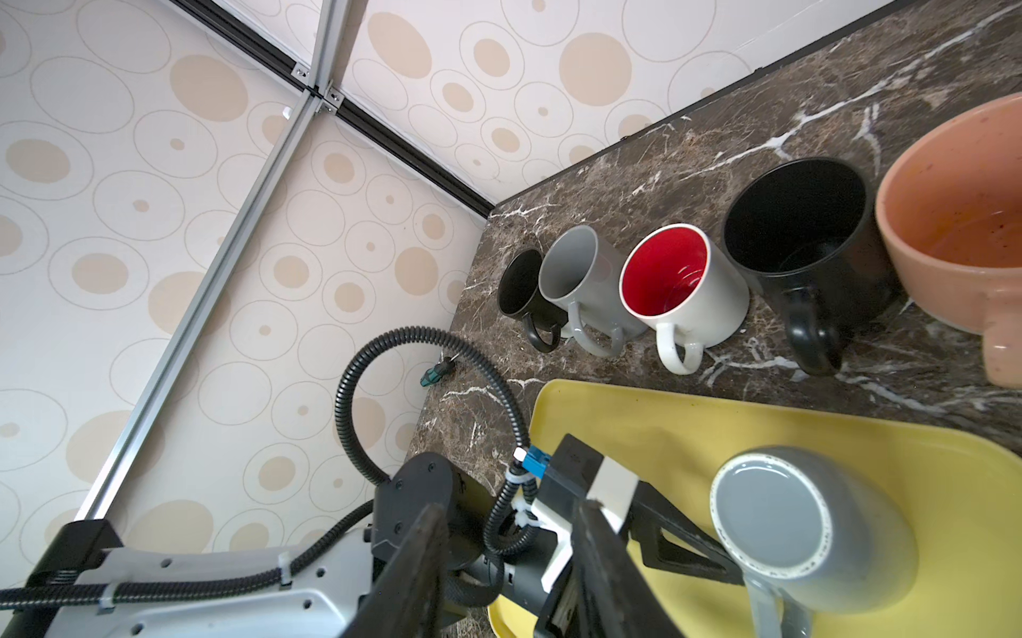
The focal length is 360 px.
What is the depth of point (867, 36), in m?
0.328
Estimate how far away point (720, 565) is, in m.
0.238
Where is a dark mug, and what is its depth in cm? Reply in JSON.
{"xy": [804, 246], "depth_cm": 29.1}
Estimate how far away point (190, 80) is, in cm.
61.1
